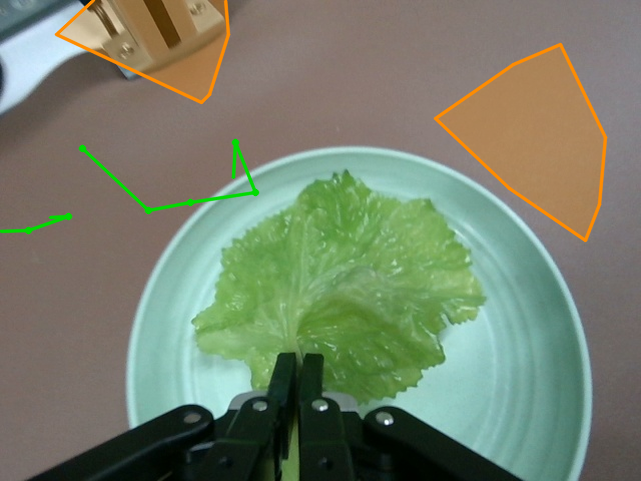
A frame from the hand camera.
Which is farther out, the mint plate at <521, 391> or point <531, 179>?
point <531, 179>
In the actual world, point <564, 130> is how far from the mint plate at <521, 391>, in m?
0.154m
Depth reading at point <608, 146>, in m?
0.223m
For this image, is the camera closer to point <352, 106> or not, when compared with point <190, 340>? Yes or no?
no
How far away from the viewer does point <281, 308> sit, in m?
0.166m
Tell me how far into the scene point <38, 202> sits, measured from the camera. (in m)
0.234m
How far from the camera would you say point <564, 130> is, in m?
0.228m
